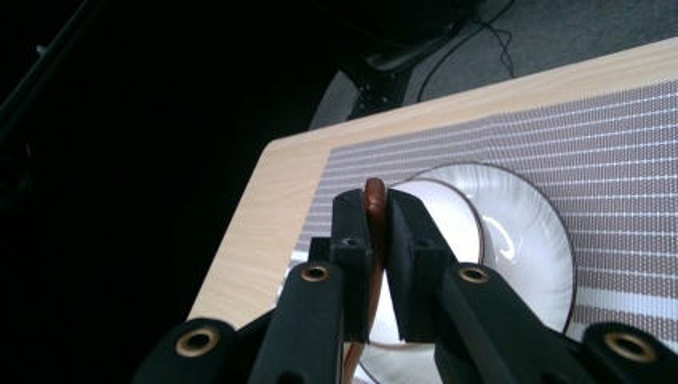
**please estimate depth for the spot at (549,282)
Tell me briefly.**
Looks like 0.219 meters.

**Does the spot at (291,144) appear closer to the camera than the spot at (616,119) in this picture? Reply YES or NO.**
NO

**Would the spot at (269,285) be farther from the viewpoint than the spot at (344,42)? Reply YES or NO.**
NO

